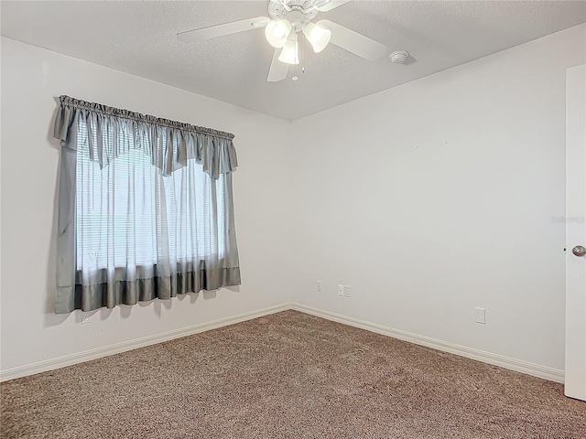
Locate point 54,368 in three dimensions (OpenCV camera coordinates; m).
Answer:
(-1.77, 1.11, 2.53)

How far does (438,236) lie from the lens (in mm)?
2951

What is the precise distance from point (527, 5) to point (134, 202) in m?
3.12

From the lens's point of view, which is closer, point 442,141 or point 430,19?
point 430,19

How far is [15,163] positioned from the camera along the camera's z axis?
2408 millimetres

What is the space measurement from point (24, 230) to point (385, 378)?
2.78m

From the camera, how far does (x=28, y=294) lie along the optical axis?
8.02 ft

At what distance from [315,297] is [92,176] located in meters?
2.61

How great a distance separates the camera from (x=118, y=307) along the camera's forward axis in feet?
9.43

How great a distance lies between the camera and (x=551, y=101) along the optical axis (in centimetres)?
238

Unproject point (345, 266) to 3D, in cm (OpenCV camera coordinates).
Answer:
(57, 51, 371)

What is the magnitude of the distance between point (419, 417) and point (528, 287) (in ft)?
4.27

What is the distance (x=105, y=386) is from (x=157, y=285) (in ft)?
3.09

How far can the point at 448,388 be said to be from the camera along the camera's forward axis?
2.22 metres

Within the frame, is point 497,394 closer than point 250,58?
Yes

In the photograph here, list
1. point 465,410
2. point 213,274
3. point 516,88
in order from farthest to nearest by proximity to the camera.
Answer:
point 213,274 > point 516,88 > point 465,410

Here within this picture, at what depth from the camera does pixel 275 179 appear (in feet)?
13.7

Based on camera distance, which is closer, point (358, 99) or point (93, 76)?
point (93, 76)

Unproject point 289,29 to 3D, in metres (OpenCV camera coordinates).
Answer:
(-0.02, -1.03, 1.84)

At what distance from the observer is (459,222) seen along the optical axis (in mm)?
2816

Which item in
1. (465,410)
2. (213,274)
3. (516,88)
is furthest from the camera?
(213,274)

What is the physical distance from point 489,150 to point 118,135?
2992 millimetres

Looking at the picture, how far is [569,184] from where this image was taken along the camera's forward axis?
215 cm
